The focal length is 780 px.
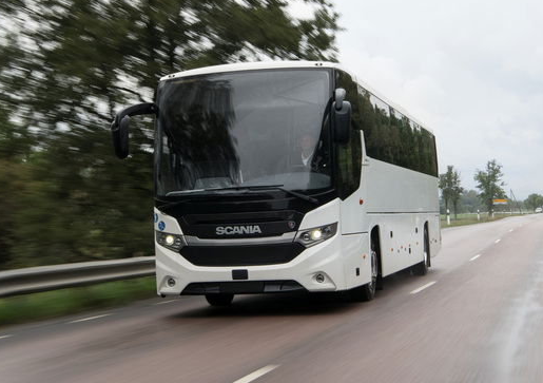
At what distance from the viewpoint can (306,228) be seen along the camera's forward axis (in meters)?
9.91

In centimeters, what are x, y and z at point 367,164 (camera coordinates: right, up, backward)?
(144, 41, -1179)

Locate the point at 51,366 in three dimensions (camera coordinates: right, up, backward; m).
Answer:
(-1.97, -1.57, -6.93)

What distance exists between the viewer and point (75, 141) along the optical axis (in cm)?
1762

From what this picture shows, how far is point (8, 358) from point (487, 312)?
594 cm

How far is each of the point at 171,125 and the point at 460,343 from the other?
495cm

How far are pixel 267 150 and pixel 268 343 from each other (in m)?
3.02

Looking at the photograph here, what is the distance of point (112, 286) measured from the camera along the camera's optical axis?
15554 mm

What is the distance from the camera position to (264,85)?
34.5 feet

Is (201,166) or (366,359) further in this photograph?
(201,166)

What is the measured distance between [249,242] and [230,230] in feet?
0.94

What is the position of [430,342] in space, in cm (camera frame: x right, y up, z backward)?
(160, -151, -791)

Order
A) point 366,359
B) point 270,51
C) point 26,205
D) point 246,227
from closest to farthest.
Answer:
point 366,359 → point 246,227 → point 26,205 → point 270,51

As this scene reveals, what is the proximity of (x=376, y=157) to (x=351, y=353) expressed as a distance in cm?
584

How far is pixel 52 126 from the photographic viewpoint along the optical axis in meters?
17.8

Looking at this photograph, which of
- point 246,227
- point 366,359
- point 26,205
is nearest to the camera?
point 366,359

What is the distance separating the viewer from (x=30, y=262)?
16085mm

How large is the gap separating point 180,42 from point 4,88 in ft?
13.8

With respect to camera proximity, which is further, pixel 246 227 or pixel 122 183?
pixel 122 183

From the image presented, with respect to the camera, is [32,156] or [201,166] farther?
[32,156]

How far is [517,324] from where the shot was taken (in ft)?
29.7

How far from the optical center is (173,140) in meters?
10.6

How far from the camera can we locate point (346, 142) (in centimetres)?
1012
